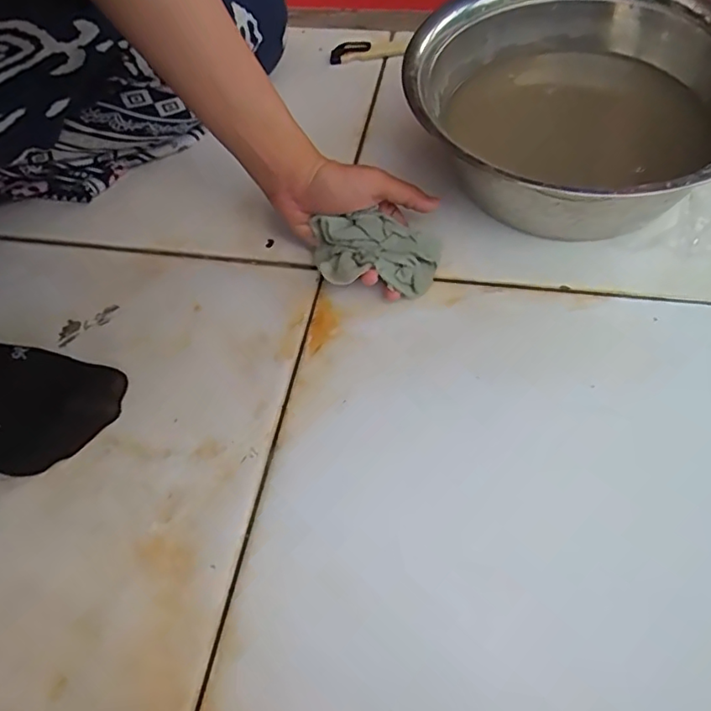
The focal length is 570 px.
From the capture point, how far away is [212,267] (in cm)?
47.1

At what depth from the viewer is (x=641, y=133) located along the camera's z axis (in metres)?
0.487

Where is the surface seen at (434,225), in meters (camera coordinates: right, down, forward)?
(0.062, -0.103, 0.442)

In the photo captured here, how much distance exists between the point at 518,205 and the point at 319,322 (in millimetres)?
169

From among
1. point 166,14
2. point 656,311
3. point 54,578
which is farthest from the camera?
point 656,311

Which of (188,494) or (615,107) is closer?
(188,494)

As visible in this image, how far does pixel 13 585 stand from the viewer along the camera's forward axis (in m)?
0.365

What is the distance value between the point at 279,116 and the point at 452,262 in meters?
0.163

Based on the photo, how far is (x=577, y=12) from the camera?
47.5 cm

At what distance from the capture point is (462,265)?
0.431 metres

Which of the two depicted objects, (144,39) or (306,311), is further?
(306,311)

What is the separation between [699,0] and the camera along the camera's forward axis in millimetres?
427

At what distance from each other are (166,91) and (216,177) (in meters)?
0.078

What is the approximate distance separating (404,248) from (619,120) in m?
0.260

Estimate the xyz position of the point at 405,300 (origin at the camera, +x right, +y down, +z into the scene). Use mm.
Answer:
(37, -41, 420)

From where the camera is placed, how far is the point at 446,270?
1.420ft

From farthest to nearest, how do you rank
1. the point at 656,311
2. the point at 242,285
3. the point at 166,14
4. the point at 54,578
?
1. the point at 242,285
2. the point at 656,311
3. the point at 54,578
4. the point at 166,14

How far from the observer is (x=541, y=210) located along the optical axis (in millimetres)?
394

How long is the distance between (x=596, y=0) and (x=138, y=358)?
479 millimetres

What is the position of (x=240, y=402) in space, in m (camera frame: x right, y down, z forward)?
(-0.079, 0.032, 0.406)

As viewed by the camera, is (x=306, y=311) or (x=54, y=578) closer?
(x=54, y=578)

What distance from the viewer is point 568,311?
41.0 cm

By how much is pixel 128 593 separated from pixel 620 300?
0.373m
